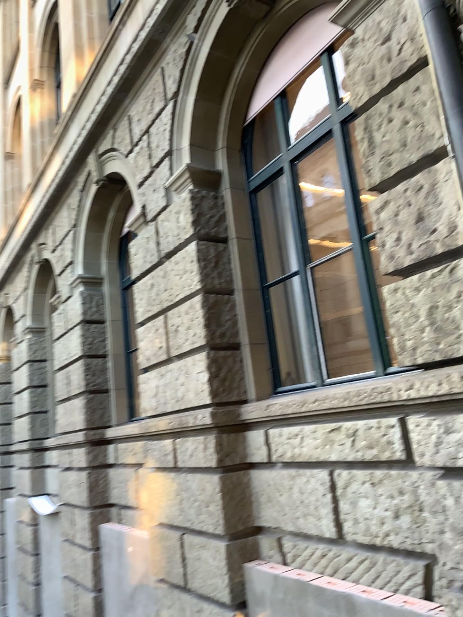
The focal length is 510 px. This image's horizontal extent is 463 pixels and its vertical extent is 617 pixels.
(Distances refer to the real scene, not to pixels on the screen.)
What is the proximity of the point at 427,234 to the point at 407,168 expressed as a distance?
1.28 feet

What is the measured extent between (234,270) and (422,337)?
2.44 metres

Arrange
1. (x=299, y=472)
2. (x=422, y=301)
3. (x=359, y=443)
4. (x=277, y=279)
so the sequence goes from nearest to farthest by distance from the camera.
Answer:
(x=422, y=301) < (x=359, y=443) < (x=299, y=472) < (x=277, y=279)

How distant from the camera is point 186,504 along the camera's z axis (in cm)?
452

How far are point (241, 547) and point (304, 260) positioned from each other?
2356 mm

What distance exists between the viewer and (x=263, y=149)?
4996 millimetres

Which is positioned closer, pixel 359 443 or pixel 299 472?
pixel 359 443

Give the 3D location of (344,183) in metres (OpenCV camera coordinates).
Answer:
(0.86, -0.89, 3.84)

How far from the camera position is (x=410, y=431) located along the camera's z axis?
9.07 ft

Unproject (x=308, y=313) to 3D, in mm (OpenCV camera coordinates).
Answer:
(643, 94, 4207)

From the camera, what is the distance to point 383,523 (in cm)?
305

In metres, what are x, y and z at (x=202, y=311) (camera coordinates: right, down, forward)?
(-0.24, 0.08, 4.47)

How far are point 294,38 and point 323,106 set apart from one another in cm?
102

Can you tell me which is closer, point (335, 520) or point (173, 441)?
point (335, 520)

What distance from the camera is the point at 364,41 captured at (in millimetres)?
2965

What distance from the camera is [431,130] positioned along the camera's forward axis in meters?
2.54

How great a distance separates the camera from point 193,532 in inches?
174

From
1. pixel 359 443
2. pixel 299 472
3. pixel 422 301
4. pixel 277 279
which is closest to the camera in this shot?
pixel 422 301

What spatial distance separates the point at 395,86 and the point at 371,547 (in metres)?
2.70

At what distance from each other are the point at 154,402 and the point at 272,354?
1.26m

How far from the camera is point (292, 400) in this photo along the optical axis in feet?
12.4

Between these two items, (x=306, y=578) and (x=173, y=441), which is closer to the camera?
(x=306, y=578)

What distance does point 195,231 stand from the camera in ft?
15.3
